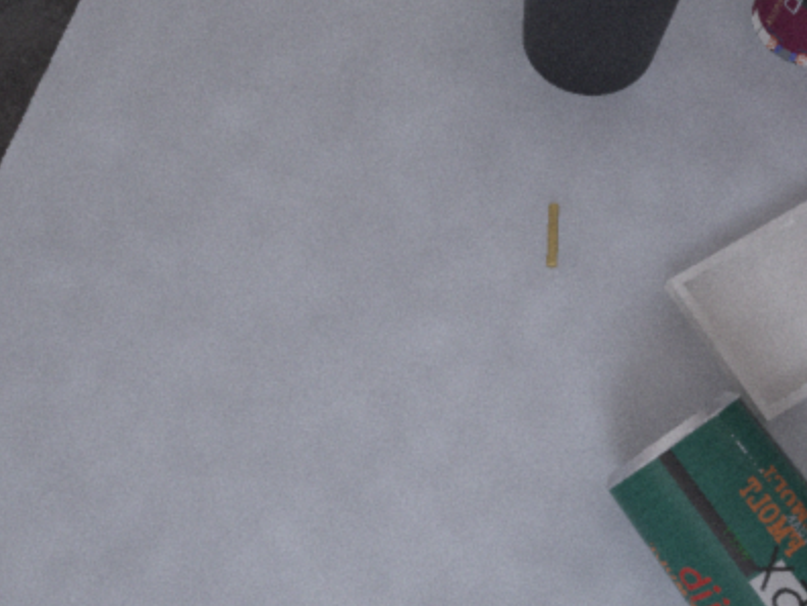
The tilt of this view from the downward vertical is 17 degrees.
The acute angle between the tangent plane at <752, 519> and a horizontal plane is 4 degrees.
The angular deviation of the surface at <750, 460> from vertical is 69 degrees.
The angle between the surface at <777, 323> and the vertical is 90 degrees.
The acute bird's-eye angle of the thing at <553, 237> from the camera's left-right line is 85 degrees.
